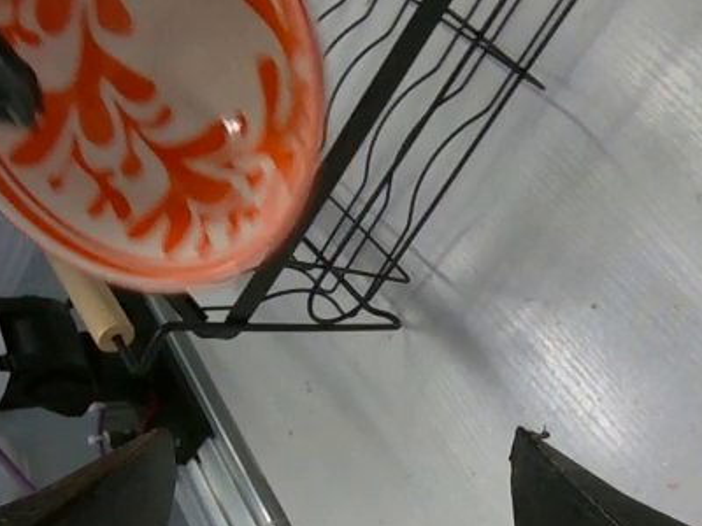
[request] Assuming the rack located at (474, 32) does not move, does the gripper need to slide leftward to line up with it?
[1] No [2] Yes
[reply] 1
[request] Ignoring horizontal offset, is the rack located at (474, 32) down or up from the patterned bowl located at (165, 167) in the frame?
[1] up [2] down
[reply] 1
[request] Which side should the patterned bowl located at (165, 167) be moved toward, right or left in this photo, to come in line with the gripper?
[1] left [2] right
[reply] 2
